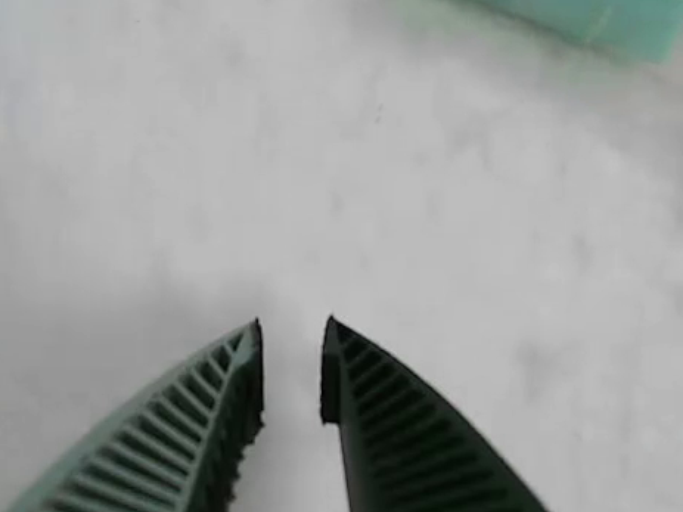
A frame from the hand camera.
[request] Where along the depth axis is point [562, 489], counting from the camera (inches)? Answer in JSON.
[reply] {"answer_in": 6.5}
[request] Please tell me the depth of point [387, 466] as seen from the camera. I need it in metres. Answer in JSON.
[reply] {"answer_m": 0.100}
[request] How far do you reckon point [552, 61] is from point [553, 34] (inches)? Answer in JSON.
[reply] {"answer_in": 0.3}
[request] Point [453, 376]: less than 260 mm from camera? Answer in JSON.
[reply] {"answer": true}
